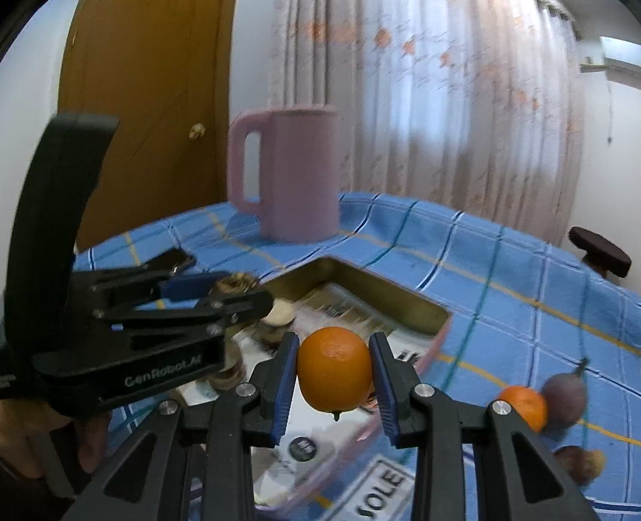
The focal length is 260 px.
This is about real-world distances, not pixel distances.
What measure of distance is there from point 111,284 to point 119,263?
0.28 m

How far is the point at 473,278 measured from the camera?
0.31 meters

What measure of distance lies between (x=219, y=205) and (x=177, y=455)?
1.643 ft

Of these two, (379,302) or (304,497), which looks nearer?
(304,497)

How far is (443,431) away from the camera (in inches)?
2.11

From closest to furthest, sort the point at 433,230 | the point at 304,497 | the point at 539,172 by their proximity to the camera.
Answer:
the point at 304,497
the point at 433,230
the point at 539,172

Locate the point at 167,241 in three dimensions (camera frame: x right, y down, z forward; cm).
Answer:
(-25.4, -3.4, 38.6)

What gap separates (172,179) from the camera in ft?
2.97

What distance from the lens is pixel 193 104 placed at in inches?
32.16

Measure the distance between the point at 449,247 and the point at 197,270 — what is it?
36.1cm

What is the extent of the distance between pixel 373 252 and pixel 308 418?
0.891 feet

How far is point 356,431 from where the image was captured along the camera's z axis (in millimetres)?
148

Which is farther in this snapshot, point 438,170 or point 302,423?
point 438,170

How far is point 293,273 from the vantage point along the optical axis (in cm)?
25.4

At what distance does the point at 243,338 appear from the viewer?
8.85 inches

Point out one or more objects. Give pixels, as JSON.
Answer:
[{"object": "purple fruit", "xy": [563, 399]}]

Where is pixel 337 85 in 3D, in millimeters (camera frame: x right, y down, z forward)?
(57, -676, 853)

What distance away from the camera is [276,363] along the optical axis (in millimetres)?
93
